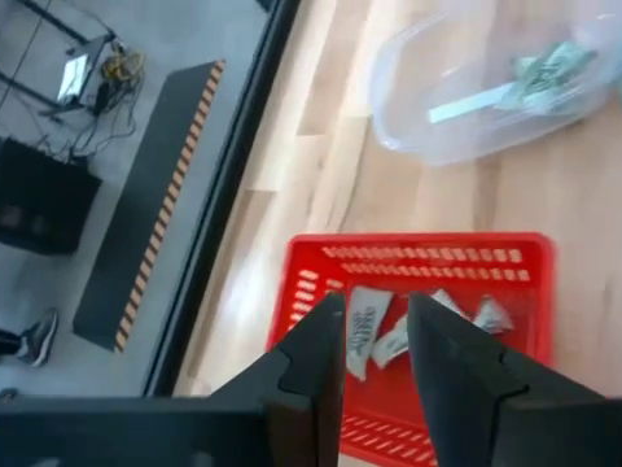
nearer to lens (pixel 105,29 / pixel 372,243) = pixel 372,243
d(pixel 105,29, pixel 69,90) (metres) = 0.55
viewer distance to pixel 437,348 (metres) = 0.08
depth offset pixel 69,90 relative to pixel 90,184 (metres) = 0.46
